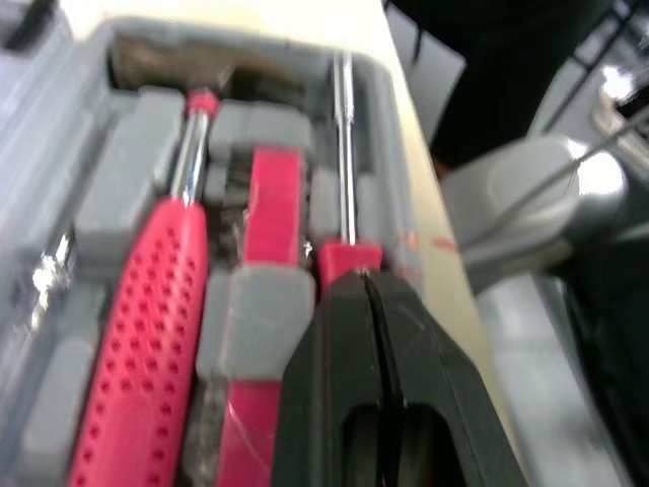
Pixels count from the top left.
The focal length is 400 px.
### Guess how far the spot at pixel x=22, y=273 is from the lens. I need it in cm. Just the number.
9.2

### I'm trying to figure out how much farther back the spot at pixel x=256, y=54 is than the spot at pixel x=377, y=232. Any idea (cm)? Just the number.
2.7

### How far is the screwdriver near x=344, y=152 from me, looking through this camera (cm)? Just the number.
12.7

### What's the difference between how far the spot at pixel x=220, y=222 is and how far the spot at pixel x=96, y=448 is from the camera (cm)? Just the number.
3.9

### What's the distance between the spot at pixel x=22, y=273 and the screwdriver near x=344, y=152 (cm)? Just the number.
9.2

